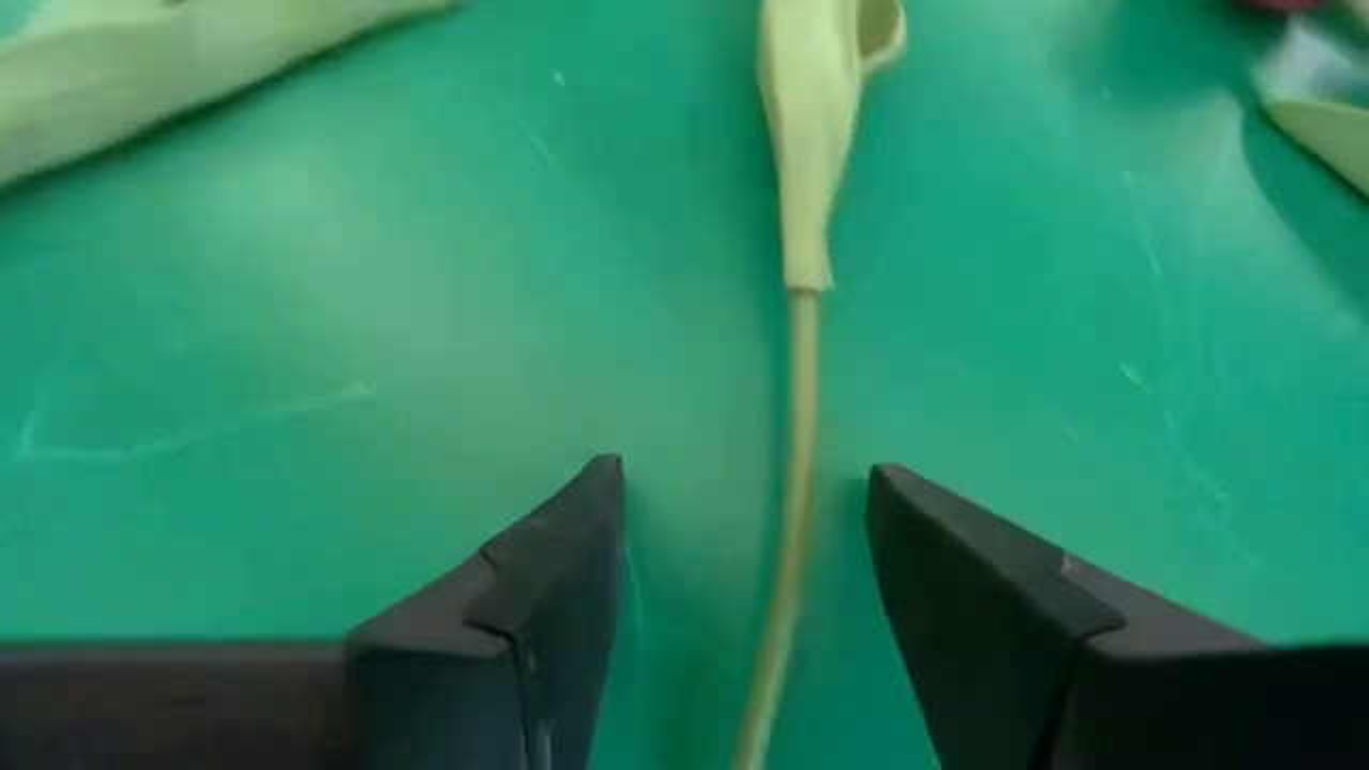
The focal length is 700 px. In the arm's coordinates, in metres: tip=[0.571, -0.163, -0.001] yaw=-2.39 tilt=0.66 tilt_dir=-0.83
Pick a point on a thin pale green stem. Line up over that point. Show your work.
Thin pale green stem: pixel (801, 454)
Spot straight below the gripper: (748, 497)
Offset right in the image ≈ 0.007 m
Offset up in the image ≈ 0.006 m
Image right, in the arm's axes = (cos(yaw), sin(yaw)) = (cos(-2.39), sin(-2.39)) = (-0.731, -0.683)
Image up, in the arm's axes = (-sin(yaw), cos(yaw)) = (0.683, -0.731)
Move = offset right × image right + offset up × image up = 0.007 × (-0.731, -0.683) + 0.006 × (0.683, -0.731) = (-0.001, -0.009) m
Target = tip + move = (0.571, -0.163) + (-0.001, -0.009) = (0.570, -0.172) m
Length of the move = √((-0.001)² + (-0.009)²) = 0.009 m
Lined up to begin with (within 0.02 m)? 0.009 < 0.02, so yes
